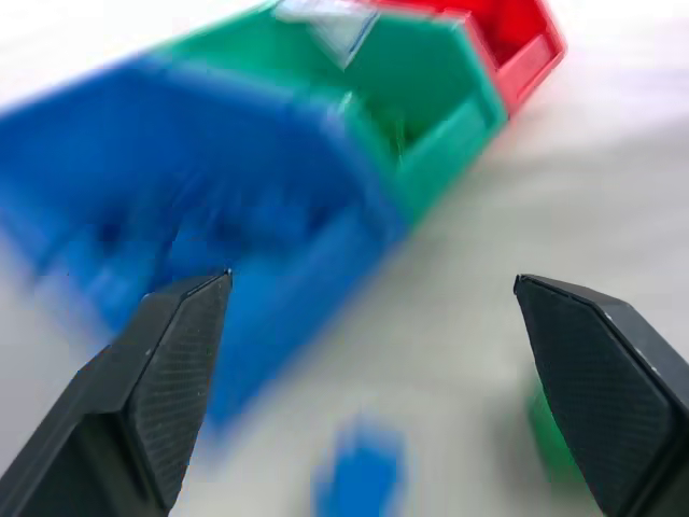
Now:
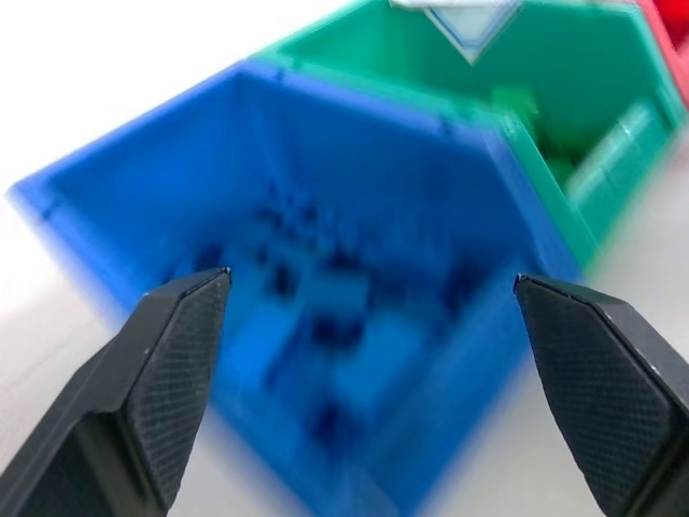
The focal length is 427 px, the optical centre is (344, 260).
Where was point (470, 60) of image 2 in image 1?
[341, 66]
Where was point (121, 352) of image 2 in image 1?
on the gripper
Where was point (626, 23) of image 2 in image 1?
[450, 38]
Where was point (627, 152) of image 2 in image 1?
[450, 139]
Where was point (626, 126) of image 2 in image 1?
[451, 119]
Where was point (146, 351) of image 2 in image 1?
on the gripper
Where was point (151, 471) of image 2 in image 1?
on the gripper
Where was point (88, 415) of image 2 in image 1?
on the gripper
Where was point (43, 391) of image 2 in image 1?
out of view
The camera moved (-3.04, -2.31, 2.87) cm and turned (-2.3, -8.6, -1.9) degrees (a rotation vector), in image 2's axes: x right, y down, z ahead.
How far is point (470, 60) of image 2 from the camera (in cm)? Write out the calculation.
Match in image 1: (341, 66)
Lens distortion: small
Corrected for the turn = (341, 66) rotated by (2.3, 8.6, 1.9) degrees = (413, 44)
Parallax in x = 413 − 470 = -57 px
Pixels from centre = 413 − 344 = 69 px
Depth = (focal length × move right − pixels from centre × move ahead) / parallax = (427 × (-3.04) − 69 × 2.87) / (-57) = (-1298.08 − 198.03) / (-57) = -1496.11 / (-57) = 26.2 cm
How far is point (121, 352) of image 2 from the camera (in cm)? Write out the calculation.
Match in image 1: it moves with the camera, so can't triangulate
Depth ≈ 6.3 cm
